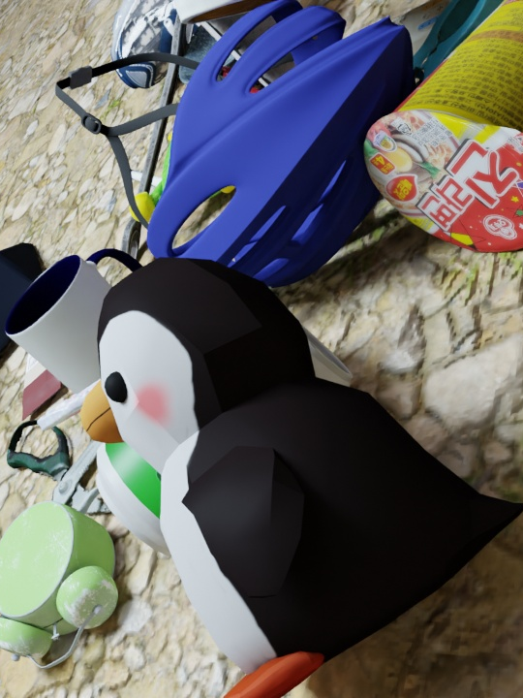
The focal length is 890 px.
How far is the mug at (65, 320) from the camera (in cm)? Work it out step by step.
Endpoints: (131, 256), (39, 363)
Actual size: about 10.7 cm
Size in pixels = sqrt((131 - 39)^2 + (363 - 256)^2) = 141 px
Depth = focal length * actual size / size in pixels = 890 * 10.7 / 141 = 67.5 cm
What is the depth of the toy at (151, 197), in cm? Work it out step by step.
Endpoints: (232, 64), (139, 223)
Actual size: about 15.2 cm
Size in pixels = sqrt((232 - 139)^2 + (223 - 64)^2) = 184 px
Depth = focal length * actual size / size in pixels = 890 * 15.2 / 184 = 73.5 cm
